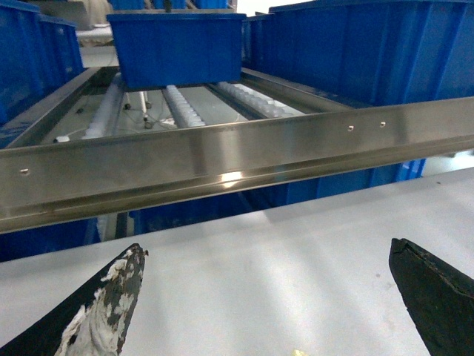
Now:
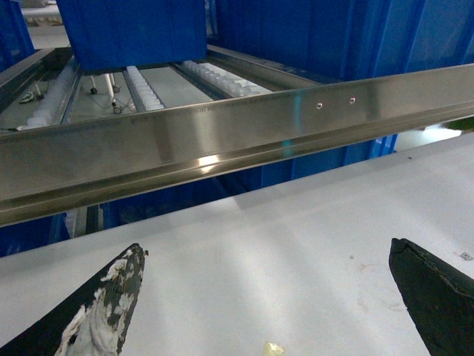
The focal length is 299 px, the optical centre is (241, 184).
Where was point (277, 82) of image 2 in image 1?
[309, 105]
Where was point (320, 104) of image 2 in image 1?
[351, 127]
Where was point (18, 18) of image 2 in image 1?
[72, 40]
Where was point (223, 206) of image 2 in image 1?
[252, 219]
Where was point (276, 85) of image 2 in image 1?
[308, 107]
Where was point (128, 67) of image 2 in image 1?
[168, 86]
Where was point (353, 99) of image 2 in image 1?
[383, 123]
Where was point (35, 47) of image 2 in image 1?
[84, 66]
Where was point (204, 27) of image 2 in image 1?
[239, 51]
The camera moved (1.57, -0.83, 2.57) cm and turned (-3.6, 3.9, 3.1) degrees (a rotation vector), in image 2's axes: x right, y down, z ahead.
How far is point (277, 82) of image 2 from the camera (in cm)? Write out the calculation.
Match in image 1: (309, 105)
Lens distortion: small
Without the rotation = (309, 105) rotated by (3.6, -3.9, -3.1) degrees = (284, 83)
Shift in x = 284 - 277 = 7 px, too small to triangulate
Depth by eye ≈ 51.1 cm
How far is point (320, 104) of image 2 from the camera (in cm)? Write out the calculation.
Match in image 1: (351, 127)
Lens distortion: small
Without the rotation = (351, 127) rotated by (3.6, -3.9, -3.1) degrees = (326, 103)
Shift in x = 326 - 320 = 6 px, too small to triangulate
Depth by eye ≈ 40.5 cm
